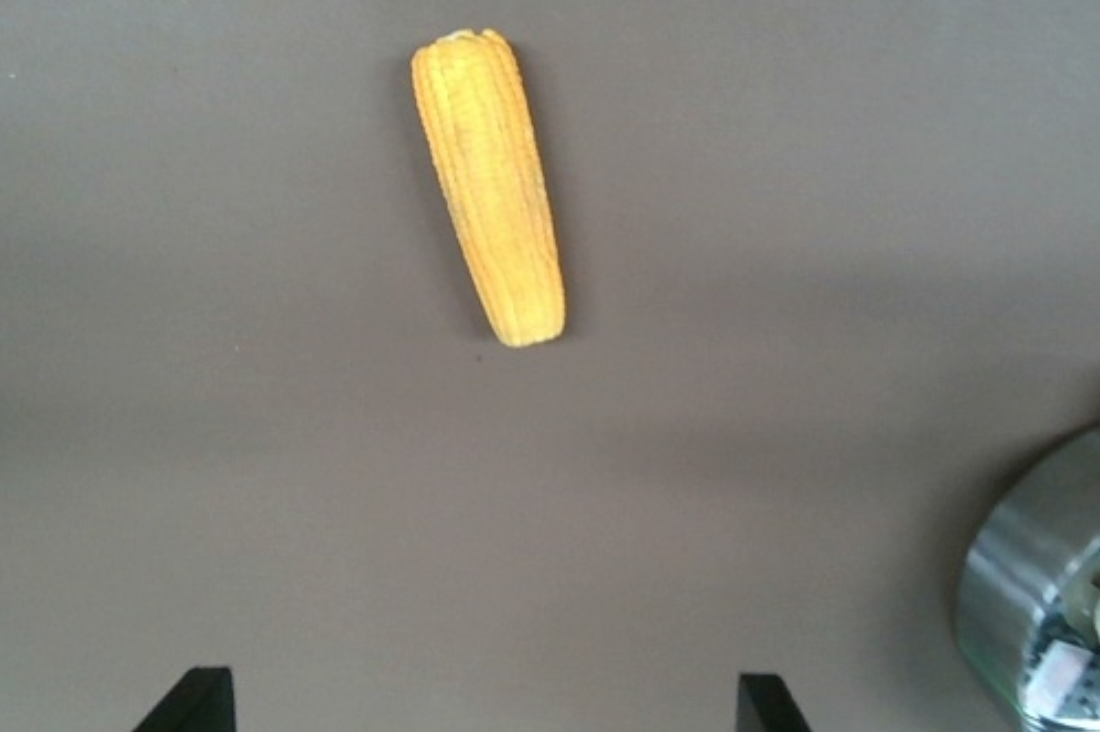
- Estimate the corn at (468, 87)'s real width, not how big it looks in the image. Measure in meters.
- 0.049 m.
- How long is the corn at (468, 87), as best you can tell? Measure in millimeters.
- 151 mm.
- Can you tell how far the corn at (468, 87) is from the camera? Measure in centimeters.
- 39.0 cm.
